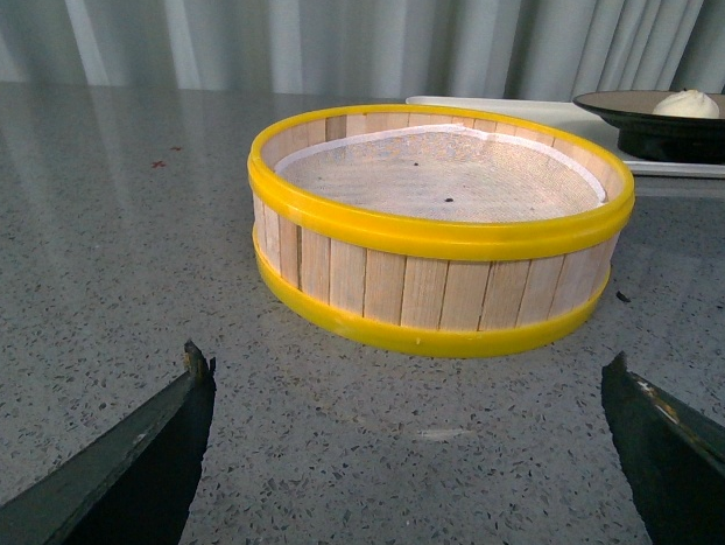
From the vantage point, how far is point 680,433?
77mm

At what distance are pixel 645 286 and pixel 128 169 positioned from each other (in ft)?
1.346

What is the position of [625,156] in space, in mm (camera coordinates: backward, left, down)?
(-504, -286, -125)

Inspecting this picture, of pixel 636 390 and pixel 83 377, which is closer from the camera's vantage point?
pixel 636 390

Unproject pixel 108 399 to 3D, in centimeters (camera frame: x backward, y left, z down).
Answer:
(-18.5, 10.2, 5.1)

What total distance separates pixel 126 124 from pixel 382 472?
1.733 ft

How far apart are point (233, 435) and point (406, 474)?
0.065m

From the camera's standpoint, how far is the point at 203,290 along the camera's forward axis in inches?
10.01

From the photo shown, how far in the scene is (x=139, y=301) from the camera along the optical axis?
24.2cm

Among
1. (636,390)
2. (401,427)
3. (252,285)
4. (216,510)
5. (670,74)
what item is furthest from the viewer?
(670,74)

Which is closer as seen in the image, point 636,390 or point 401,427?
point 636,390

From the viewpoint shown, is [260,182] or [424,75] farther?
[424,75]

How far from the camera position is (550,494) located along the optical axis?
0.157 m

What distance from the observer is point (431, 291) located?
0.199 meters

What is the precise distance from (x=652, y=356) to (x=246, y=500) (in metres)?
0.197

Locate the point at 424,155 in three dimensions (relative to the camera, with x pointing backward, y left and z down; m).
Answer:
(-0.373, -0.050, -0.093)

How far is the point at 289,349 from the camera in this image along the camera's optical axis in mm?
217

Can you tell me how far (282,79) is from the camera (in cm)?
71.9

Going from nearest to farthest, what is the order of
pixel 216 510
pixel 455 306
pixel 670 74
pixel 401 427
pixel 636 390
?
pixel 636 390, pixel 216 510, pixel 401 427, pixel 455 306, pixel 670 74

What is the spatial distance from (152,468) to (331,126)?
31.0cm

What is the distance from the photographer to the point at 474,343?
0.695 ft

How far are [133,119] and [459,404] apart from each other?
0.538 metres

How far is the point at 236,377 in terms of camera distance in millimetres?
200
